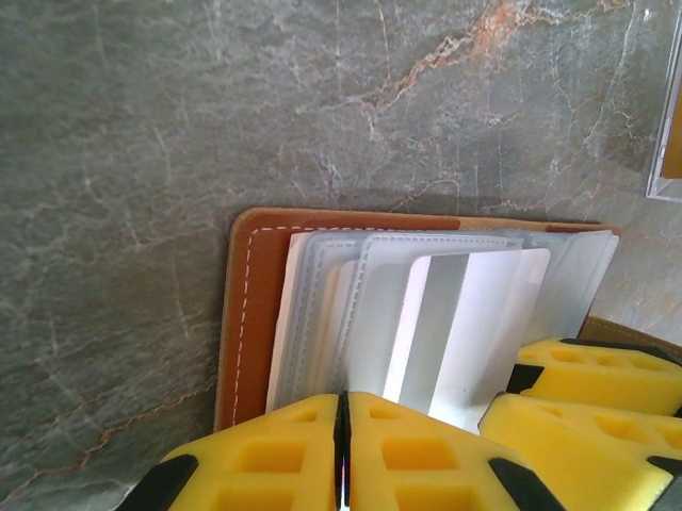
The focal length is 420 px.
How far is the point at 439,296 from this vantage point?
3.99 inches

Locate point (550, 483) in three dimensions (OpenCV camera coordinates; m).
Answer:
(0.052, 0.055, 0.100)

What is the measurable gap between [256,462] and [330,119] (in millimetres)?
62

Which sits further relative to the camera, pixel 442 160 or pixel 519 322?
pixel 519 322

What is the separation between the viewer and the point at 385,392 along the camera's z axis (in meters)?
0.101

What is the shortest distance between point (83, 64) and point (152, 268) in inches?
1.21

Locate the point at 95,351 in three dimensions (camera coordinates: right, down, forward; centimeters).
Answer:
(-4.0, 1.6, 6.8)

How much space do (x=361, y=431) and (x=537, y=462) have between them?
6.0cm

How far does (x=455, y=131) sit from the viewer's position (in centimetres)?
9.7

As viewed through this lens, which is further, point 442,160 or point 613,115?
point 613,115

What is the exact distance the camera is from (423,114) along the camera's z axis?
90mm

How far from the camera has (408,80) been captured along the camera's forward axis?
0.276ft

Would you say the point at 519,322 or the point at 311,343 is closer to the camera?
the point at 311,343

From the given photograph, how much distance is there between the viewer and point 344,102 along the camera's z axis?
7.8 cm

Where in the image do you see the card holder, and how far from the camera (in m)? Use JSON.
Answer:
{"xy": [247, 319], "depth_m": 0.079}

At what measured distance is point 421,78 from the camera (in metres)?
0.086

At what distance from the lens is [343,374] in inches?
3.60

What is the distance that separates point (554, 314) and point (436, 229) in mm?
79
